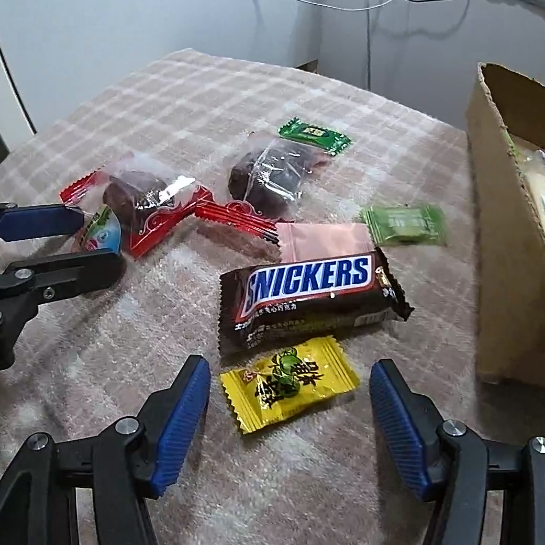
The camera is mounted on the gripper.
Input: Figure out whether the chocolate bar seen at <269, 303> or the cardboard box is nearer the camera.
Output: the cardboard box
Input: How much jaw opening does the chocolate bar seen at <269, 303> require?
Output: 2.9 centimeters
Input: what's the real distance the chocolate bar seen at <269, 303> to the green packet seen at <333, 142>
Output: 13.2 centimeters
Input: How far is the green packet seen at <333, 142> from where the picture was taken?
Output: 19.7 centimeters
